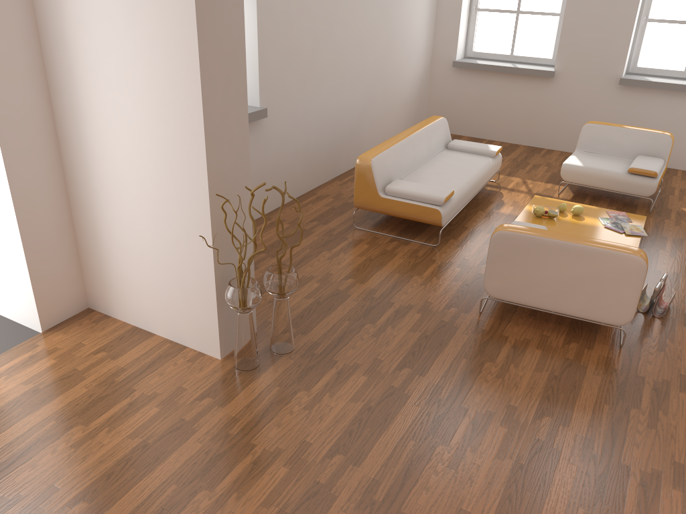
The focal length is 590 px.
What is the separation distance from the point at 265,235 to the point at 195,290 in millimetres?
1782

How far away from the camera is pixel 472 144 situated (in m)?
6.40

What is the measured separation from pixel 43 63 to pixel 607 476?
3.59 meters

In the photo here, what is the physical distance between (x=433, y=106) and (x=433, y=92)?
0.64ft

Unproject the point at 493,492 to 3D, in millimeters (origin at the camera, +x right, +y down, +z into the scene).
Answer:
(673, 1054, 2659)

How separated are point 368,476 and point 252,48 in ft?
11.8

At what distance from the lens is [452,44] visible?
26.3 feet

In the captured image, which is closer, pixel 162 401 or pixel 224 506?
pixel 224 506

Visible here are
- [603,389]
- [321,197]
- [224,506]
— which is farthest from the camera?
[321,197]

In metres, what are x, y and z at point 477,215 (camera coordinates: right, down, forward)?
(1.29, -0.40, 5.69)

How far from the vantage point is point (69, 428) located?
2.94m

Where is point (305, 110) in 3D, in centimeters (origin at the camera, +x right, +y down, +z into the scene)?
(-36, -141, 571)

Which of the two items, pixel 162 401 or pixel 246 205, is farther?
pixel 246 205

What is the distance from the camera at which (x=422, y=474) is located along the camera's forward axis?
8.99 ft

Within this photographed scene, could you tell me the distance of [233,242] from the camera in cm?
308

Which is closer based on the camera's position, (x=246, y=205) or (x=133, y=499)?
(x=133, y=499)

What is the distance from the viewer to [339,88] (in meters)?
6.19

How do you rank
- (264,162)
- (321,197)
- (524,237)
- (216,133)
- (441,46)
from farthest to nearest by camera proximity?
1. (441,46)
2. (321,197)
3. (264,162)
4. (524,237)
5. (216,133)

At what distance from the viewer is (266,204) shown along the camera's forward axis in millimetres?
5524

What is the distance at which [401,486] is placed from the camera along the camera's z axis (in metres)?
2.67

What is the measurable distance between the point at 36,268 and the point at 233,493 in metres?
1.90

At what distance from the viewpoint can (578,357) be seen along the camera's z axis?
3.62m

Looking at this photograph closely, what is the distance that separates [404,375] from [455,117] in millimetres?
5766
